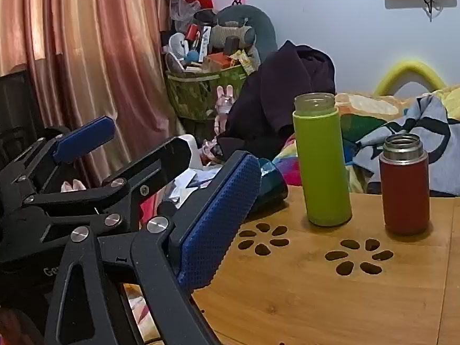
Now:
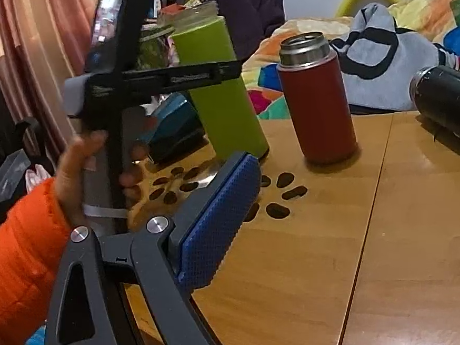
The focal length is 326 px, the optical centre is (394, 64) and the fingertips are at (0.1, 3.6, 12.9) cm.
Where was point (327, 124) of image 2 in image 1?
[412, 206]
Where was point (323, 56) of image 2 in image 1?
[419, 155]
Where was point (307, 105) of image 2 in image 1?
[398, 190]
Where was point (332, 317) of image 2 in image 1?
[427, 340]
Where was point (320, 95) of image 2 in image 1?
[411, 184]
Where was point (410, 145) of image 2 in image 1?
out of view
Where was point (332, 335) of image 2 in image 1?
out of view
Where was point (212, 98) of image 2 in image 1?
[318, 175]
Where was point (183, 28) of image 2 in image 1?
[303, 113]
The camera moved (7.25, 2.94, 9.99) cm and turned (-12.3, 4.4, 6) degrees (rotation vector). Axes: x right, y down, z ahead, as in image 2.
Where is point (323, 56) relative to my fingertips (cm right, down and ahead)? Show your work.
Same point in image 1: (419, 155)
Lens distortion: small
Corrected for the turn = (419, 155) rotated by (12.3, -4.4, -6) degrees = (399, 81)
Shift in x = 399 - 323 = 76 px
Pixels from centre = 399 - 394 = 5 px
Depth = (focal length * move right - pixels from centre * move ahead) / shift = (326 * 7.25 - 5 * 9.99) / 76 = (2363.5 - 49.95) / 76 = 2313.55 / 76 = 30.4 cm
Right of the camera = (x - centre x) * depth / focal length = (323 - 394) * 30.4 / 326 = -6.6 cm
Down from the camera = (y - centre y) * depth / focal length = (56 - 64) * 30.4 / 326 = -0.7 cm
From the fingertips = (right, down, depth) - fingertips = (-6.6, -0.7, 30.4) - (0.1, 3.6, 12.9) = (-6.7, -4.3, 17.5) cm
Would closing now pinch that exact spot? no
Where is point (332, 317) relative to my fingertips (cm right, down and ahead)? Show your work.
Same point in image 1: (427, 340)
Lens distortion: too large to triangulate
Estimated depth ≈ 15.7 cm
Right of the camera ≈ -3.9 cm
Down from the camera ≈ 16.0 cm
From the fingertips = (right, down, depth) - fingertips = (-3.9, 16.0, 15.7) - (0.1, 3.6, 12.9) = (-4.0, 12.4, 2.8) cm
Would closing now pinch that exact spot? no
